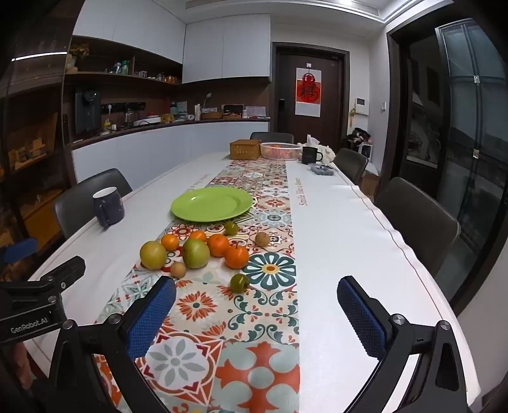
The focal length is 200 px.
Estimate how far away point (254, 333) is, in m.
0.215
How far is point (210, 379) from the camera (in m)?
0.155
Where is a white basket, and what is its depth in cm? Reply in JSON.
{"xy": [276, 151], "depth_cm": 108.4}
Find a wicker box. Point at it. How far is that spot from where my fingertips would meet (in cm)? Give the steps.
Where the fingertips would meet: at (258, 272), depth ≈ 12.9 cm
Wicker box: at (242, 149), depth ≈ 106.2 cm
Forward = object depth - fingertip depth = 106.2 - 12.9 = 93.3 cm
Right of the fingertips ≈ -8.4 cm
Down from the fingertips ≈ -42.7 cm
Straight-line distance = sqrt(forward^2 + right^2 + down^2) = sqrt(93.3^2 + (-8.4)^2 + (-42.7)^2) = 103.0 cm
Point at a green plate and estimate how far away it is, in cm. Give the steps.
Location: (212, 204)
Opposite edges: (171, 211), (251, 197)
Span in pixels = sqrt((251 - 171)^2 + (211 - 197)^2) = 81 px
Actual span ≈ 21.9 cm
Distance from the camera = focal length * actual span / span in pixels = 200 * 21.9 / 81 = 54.1 cm
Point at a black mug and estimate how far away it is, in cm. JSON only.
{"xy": [108, 205], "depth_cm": 40.5}
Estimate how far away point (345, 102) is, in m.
1.944
